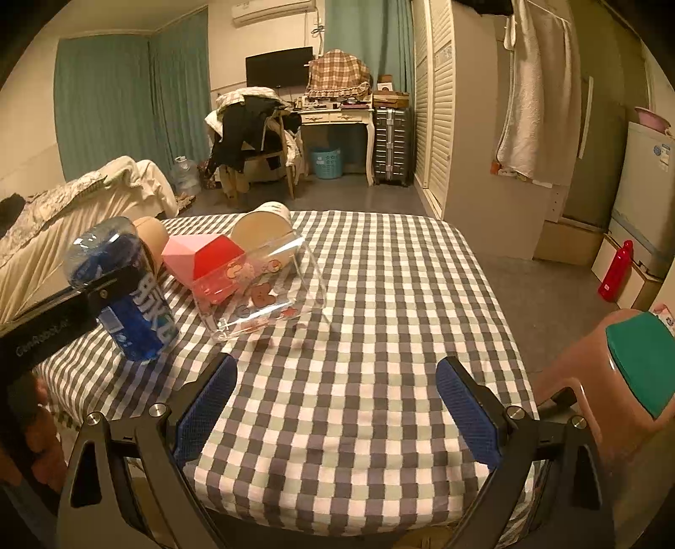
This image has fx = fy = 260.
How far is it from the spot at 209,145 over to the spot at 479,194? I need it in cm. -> 304 cm or so.
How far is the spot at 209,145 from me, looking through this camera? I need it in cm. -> It's roughly 262 cm from the lens.
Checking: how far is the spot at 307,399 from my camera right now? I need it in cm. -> The depth is 16 cm.
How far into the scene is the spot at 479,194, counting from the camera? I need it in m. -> About 1.05 m from the camera.
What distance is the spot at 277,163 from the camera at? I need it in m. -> Its depth is about 2.19 m.
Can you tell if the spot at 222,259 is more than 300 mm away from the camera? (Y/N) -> N
